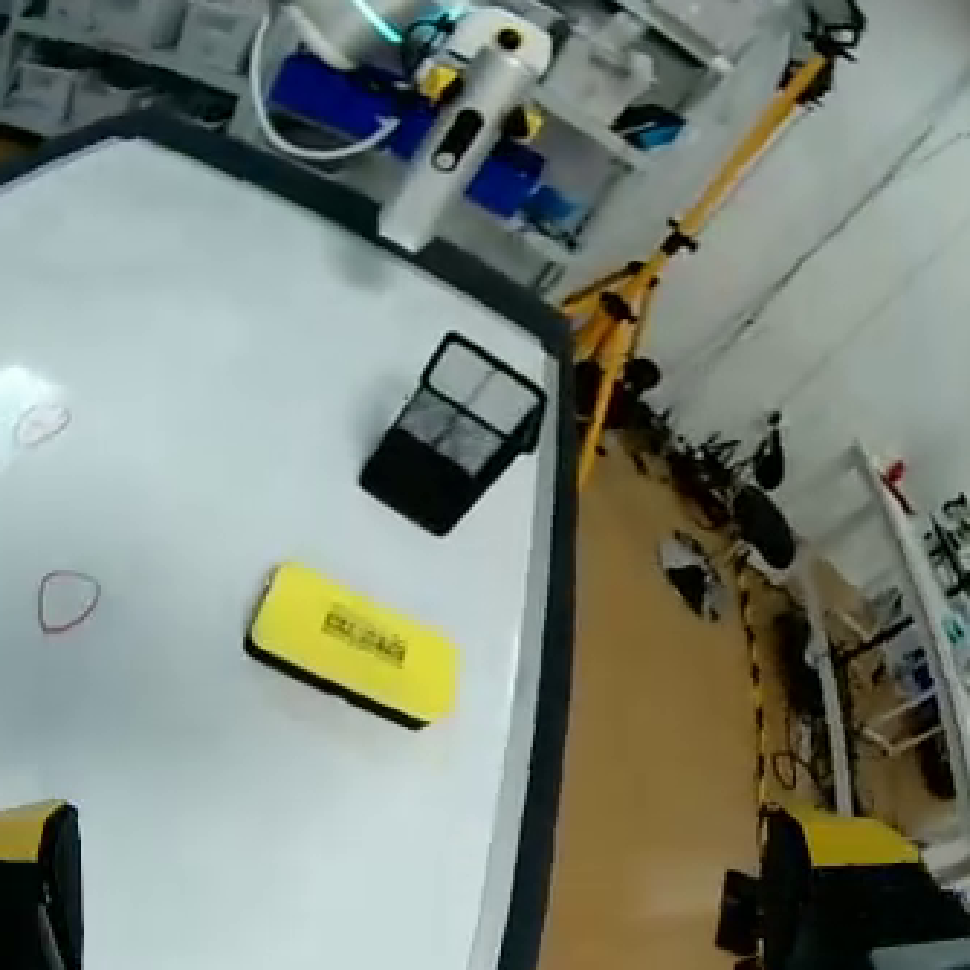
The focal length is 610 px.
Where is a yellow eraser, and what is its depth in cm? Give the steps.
Pixel: (322, 632)
Edges: (262, 604), (452, 696)
Size in pixels = √((452 - 262)² + (696 - 604)²) = 211 px
Actual size ≈ 10.7 cm
Depth = focal length × actual size / size in pixels = 610 × 10.7 / 211 = 30.9 cm
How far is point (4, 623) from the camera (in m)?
0.239
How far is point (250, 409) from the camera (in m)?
0.392
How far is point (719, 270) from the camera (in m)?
2.057
